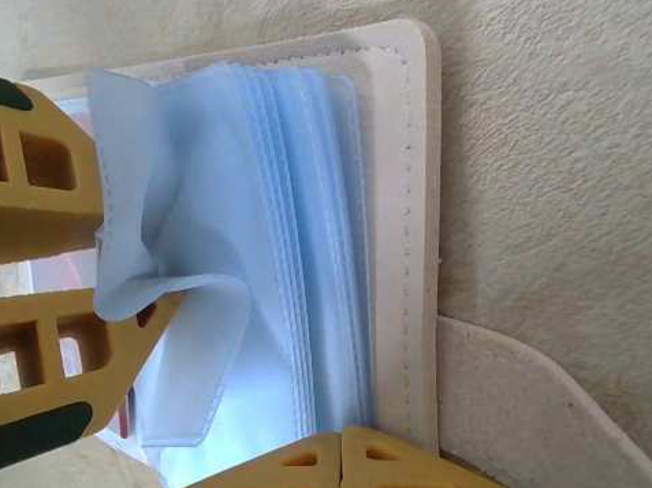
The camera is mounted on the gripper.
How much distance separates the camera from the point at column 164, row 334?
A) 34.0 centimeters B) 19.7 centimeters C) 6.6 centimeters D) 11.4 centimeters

D)

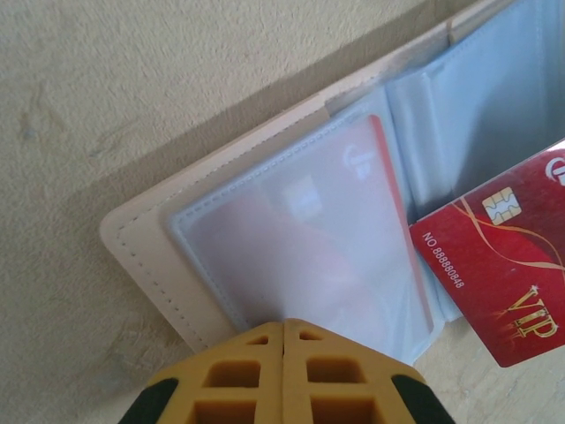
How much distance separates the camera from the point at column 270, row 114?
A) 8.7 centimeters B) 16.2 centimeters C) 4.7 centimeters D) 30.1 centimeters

A)

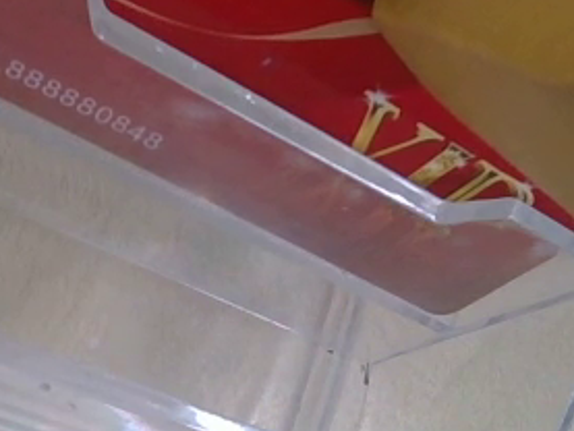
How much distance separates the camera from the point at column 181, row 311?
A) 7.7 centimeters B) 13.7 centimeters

B)

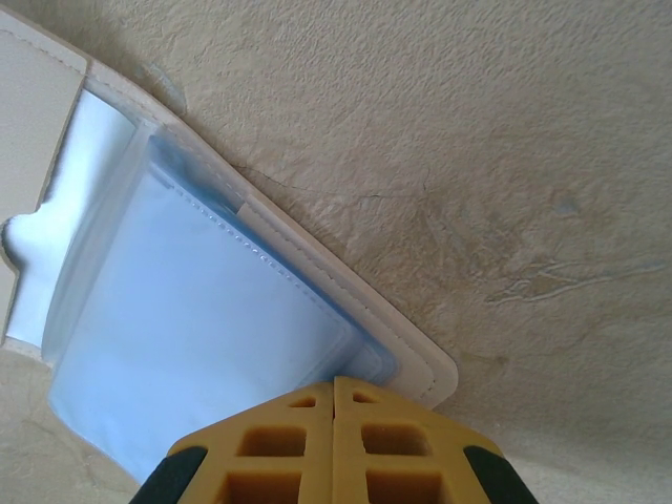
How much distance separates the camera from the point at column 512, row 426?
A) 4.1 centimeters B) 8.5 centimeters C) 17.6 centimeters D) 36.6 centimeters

B)

